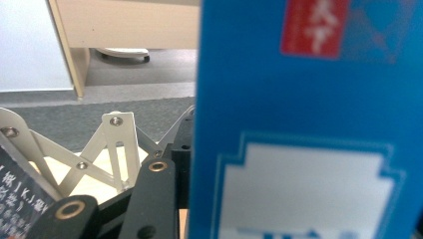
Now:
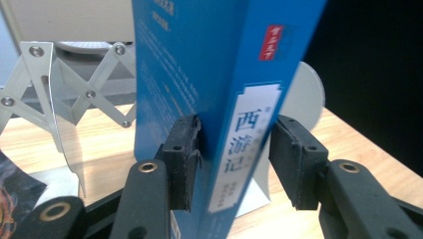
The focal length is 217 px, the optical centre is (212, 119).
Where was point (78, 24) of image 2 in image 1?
[119, 32]
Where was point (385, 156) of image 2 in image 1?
out of view
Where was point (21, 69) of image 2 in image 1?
[99, 136]
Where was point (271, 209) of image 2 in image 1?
out of view
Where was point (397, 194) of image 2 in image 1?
out of view
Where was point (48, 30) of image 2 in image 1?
[91, 37]
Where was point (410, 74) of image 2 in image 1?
out of view
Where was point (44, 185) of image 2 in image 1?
out of view
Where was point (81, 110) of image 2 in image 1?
hidden
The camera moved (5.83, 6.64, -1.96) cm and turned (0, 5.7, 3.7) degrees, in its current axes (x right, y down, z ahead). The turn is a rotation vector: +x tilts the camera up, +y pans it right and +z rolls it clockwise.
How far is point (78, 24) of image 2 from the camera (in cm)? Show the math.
In image 1: (119, 32)
Lens distortion: small
With the camera's turn undone = (119, 32) rotated by (0, -5.7, -3.7) degrees = (86, 35)
Parallax in y = 35 - 24 = 11 px
Pixels from centre = 35 - 119 = -84 px
Depth = (focal length · move down - pixels from centre · move ahead) / parallax = (217 · 6.64 - (-84) · (-1.96)) / 11 = (1440.88 - 164.64) / 11 = 1276.24 / 11 = 116.0 cm
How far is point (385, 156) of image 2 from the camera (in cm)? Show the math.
In image 1: out of view, so can't triangulate
Depth ≈ 39.3 cm
